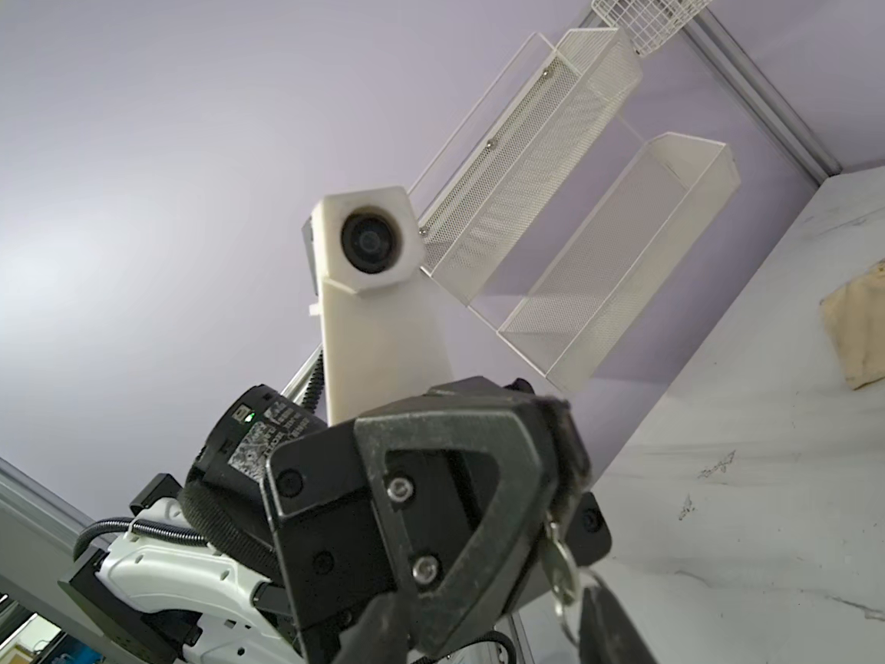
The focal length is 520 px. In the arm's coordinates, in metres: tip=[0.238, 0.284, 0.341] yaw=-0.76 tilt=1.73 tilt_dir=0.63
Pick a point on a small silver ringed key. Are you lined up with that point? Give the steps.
Small silver ringed key: at (559, 561)
Where the gripper would land if lowered vertically: below the image
Error right in the image ~ 0.012 m
Error up in the image ~ 0.012 m
Image right, in the arm's axes = (cos(yaw), sin(yaw)) = (cos(-0.76), sin(-0.76)) = (0.725, -0.689)
Image up, in the arm's axes = (-sin(yaw), cos(yaw)) = (0.689, 0.725)
Move = error right * image right + error up * image up = 0.012 * (0.725, -0.689) + 0.012 * (0.689, 0.725) = (0.017, 0.000) m
New position = tip + move = (0.238, 0.284) + (0.017, 0.000) = (0.255, 0.284) m
Length of the move = sqrt(0.017**2 + 0.000**2) = 0.017 m
Lined up (within 0.02 m)? 0.017 < 0.02, so yes
